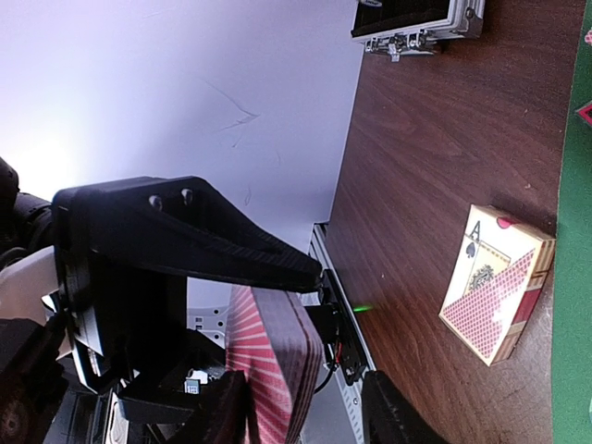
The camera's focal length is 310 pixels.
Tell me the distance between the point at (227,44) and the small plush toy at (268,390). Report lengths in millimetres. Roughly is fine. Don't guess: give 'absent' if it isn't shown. absent
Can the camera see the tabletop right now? yes
